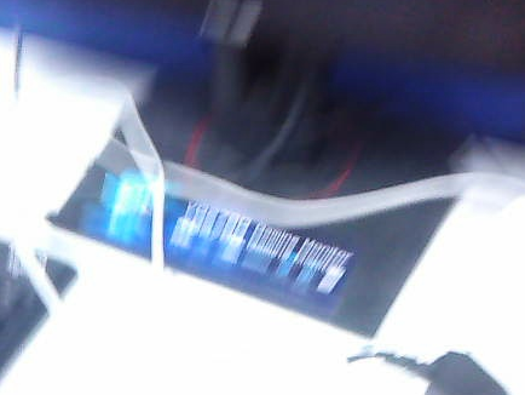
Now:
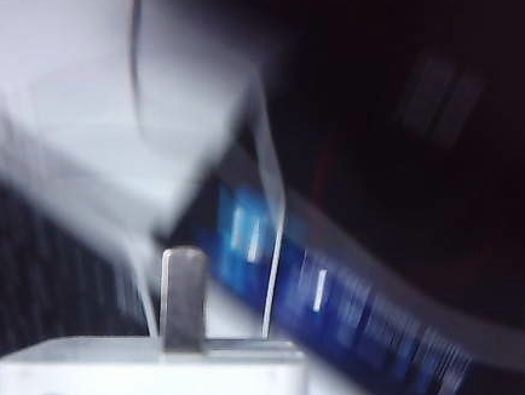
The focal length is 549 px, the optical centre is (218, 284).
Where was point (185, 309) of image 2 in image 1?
moved
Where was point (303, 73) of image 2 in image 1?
[163, 75]
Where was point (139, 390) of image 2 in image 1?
out of view
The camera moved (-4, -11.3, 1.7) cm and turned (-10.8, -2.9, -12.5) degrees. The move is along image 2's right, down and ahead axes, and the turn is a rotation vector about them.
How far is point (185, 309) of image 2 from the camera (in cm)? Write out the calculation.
Same point in image 1: it moved, so can't triangulate
Depth by eye: about 8.9 cm
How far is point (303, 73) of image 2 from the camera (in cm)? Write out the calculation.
Same point in image 1: (163, 75)
Lens distortion: small
Without the rotation = (163, 75) rotated by (10.8, 2.9, 12.5) degrees = (250, -58)
Shift in y = -58 - 73 = -131 px
Pixels from centre = -58 - 284 = -342 px
Depth = (focal length * move down - pixels from centre * move ahead) / shift = (549 * (-11.3) - (-342) * 1.7) / (-131) = (-6203.7 - (-581.4)) / (-131) = -5622.3 / (-131) = 42.9 cm
